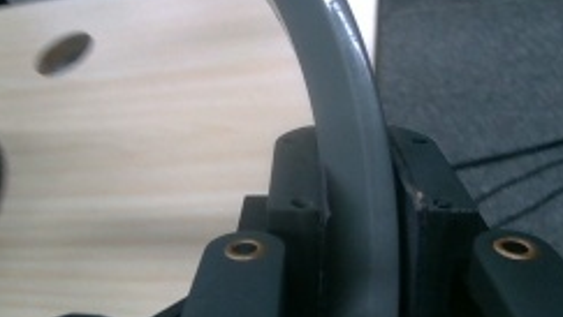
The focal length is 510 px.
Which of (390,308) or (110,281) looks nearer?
(390,308)

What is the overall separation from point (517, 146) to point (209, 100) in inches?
31.85

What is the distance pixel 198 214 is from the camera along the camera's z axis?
0.880 ft

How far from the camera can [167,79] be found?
1.129 ft

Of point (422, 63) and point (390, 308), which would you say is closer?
point (390, 308)

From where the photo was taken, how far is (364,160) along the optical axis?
0.083 m

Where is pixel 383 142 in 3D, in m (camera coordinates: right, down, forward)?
(0.017, -0.003, 0.084)

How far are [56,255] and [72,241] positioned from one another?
0.035ft

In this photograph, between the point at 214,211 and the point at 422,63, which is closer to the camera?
the point at 214,211

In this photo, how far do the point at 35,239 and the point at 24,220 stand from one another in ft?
0.061

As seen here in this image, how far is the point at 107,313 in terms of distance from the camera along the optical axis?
9.88 inches

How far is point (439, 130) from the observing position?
102.8 centimetres

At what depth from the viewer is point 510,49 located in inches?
43.15

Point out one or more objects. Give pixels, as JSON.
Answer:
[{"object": "grey band", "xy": [351, 204]}]

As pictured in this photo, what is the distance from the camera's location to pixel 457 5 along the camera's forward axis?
1.229 m

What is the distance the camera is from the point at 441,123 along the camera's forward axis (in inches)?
40.81

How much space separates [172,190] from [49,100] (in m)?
0.153

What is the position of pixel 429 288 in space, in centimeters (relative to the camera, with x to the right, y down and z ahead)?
(2.2, 1.9, 7.5)
